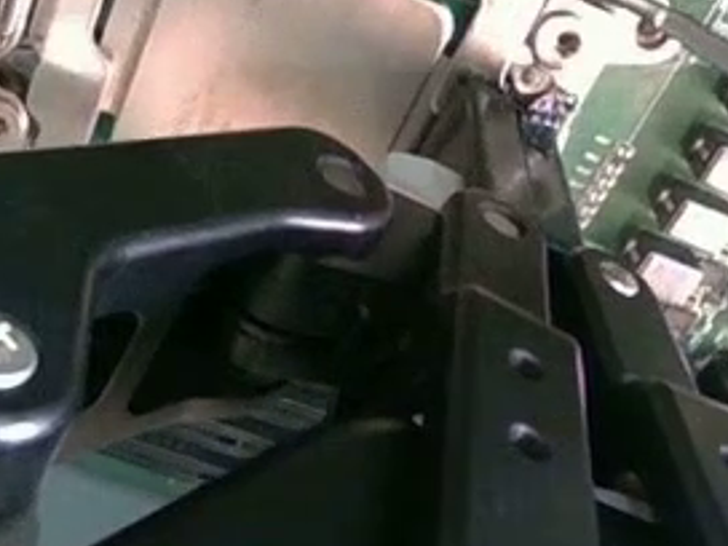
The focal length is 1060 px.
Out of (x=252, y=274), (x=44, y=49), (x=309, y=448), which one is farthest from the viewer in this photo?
(x=44, y=49)

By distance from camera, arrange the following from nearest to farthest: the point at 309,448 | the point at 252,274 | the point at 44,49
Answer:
the point at 309,448, the point at 252,274, the point at 44,49

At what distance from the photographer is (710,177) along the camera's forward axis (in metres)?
0.156

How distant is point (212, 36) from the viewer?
145 mm

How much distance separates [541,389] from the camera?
0.090 metres

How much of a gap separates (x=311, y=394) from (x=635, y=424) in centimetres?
3.4

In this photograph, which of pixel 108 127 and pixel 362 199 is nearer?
pixel 362 199

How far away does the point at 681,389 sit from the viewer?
3.94 inches

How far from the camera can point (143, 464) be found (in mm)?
205

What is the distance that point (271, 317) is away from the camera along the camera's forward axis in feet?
0.354

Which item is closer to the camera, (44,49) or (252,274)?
(252,274)

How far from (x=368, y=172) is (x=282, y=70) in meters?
0.038

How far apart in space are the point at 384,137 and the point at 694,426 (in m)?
0.076

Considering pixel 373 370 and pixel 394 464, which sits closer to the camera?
pixel 394 464

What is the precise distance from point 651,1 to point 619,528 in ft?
0.280

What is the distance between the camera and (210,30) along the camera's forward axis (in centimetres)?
14.5

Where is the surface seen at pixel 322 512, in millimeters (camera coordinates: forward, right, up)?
(78, -3, -17)

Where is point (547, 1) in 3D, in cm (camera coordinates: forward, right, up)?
(14.3, 2.5, 3.7)

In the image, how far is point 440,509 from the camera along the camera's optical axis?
0.074 meters

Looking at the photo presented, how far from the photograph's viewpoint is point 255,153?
110mm

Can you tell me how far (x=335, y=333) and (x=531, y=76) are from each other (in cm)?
6.1

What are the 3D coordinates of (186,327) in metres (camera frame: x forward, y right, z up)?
(0.107, -0.018, -0.005)
